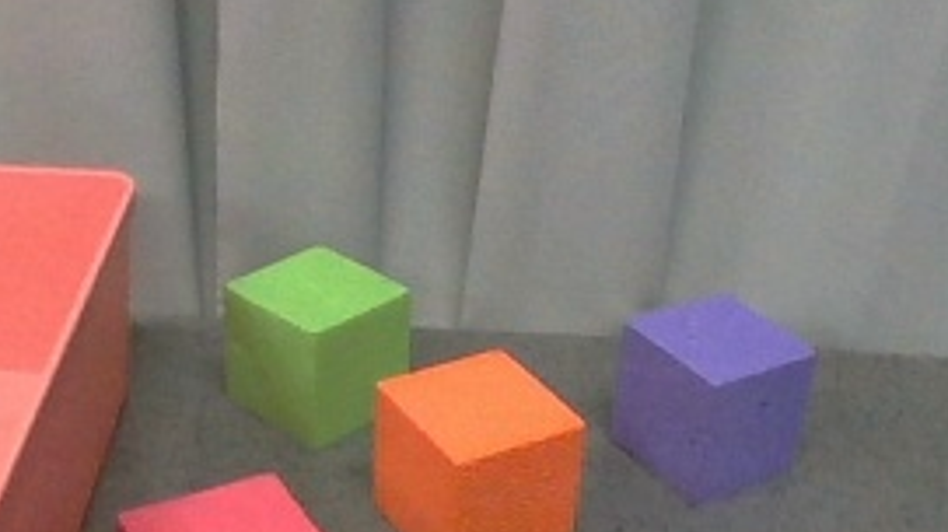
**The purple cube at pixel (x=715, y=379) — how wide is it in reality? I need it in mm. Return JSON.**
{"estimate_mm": 84}

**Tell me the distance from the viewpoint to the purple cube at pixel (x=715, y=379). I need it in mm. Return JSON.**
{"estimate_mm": 579}

